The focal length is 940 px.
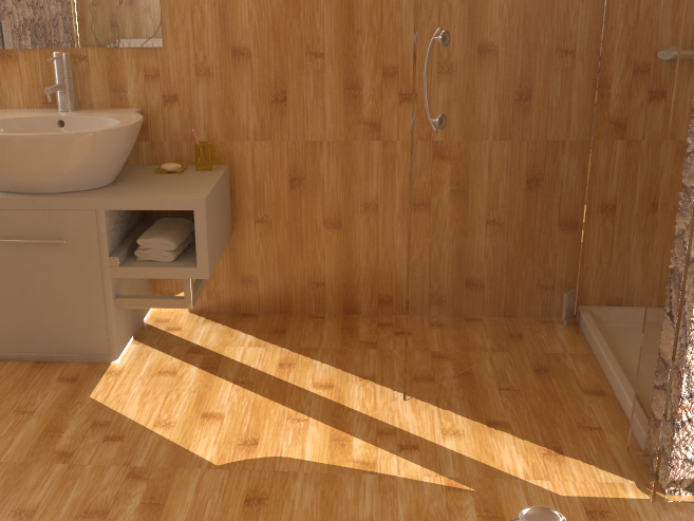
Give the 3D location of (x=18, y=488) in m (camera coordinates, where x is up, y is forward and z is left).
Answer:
(-0.59, 2.34, 0.85)

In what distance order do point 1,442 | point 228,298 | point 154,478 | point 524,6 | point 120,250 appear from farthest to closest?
point 228,298 → point 120,250 → point 524,6 → point 1,442 → point 154,478

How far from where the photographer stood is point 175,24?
325 cm

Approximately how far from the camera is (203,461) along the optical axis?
2.49m

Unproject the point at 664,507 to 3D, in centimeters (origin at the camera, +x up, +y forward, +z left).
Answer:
(-60, 231, -77)

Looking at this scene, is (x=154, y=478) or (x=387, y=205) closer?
(x=154, y=478)

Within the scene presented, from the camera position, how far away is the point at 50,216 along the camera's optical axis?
9.68ft

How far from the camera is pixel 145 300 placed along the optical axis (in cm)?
306

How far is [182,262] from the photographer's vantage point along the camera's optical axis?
3.04 m

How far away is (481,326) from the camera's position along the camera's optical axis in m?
3.02

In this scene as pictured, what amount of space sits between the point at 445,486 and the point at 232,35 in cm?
173

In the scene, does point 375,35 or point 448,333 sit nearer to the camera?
point 448,333

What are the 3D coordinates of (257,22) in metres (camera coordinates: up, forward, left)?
(0.81, 3.24, 0.31)

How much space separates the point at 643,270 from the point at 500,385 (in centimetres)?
84

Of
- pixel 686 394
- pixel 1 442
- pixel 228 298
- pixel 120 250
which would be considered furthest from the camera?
pixel 228 298

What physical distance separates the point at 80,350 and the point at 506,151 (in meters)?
1.53

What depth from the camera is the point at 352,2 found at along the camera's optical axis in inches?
126

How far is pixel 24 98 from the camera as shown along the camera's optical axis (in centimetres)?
334

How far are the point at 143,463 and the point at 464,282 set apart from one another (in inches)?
43.6

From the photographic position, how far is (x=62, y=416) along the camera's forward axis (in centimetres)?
273

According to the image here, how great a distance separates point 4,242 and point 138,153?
640 mm

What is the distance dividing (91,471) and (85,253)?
0.83 metres

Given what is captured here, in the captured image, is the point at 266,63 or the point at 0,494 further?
the point at 266,63
